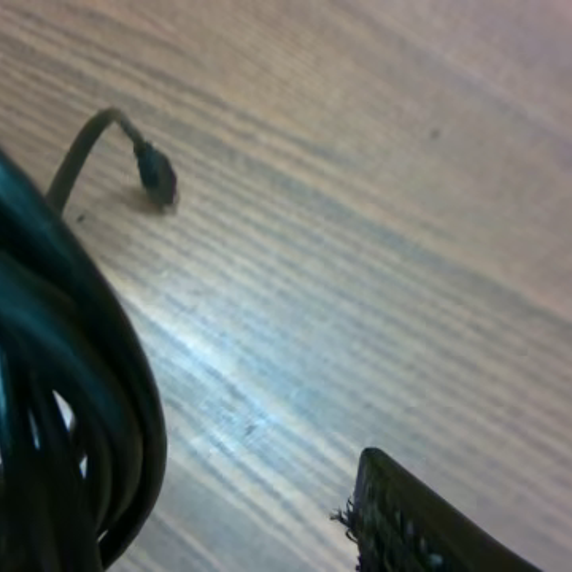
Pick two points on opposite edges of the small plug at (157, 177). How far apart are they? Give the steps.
True span ≈ 3.2 cm
Endpoints: (149, 143), (165, 205)
Apparent span = √((165 - 149)² + (205 - 143)²) = 64 px
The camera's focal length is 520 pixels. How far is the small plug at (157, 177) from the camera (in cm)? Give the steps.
Distance = focal length × true span / apparent span = 520 × 3.2 / 64 = 26.0 cm
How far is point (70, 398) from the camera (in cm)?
7.8
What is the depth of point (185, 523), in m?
0.210
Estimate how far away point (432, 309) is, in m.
0.252
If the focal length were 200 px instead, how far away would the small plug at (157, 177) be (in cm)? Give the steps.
Distance = focal length × true span / apparent span = 200 × 3.2 / 64 = 10.0 cm
